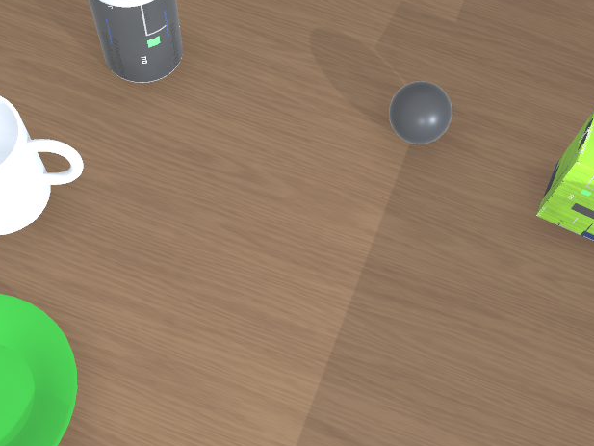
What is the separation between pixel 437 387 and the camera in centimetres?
60.2

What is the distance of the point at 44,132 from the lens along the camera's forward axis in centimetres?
68.8

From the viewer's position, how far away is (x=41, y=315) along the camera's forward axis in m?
0.591

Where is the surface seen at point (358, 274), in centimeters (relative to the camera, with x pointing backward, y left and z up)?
(-64.3, -5.3, -4.3)

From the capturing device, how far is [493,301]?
0.638m

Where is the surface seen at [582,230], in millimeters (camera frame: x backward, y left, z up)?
(-662, -252, -7)

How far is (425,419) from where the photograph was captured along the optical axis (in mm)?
591

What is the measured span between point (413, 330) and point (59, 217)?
0.315m

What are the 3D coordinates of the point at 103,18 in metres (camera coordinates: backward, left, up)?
(-0.644, 0.163, 0.172)

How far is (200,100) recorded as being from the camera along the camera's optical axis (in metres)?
0.712

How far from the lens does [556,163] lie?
2.295 ft

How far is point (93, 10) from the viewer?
2.122ft

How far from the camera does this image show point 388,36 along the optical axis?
759 millimetres

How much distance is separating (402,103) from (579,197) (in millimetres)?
169
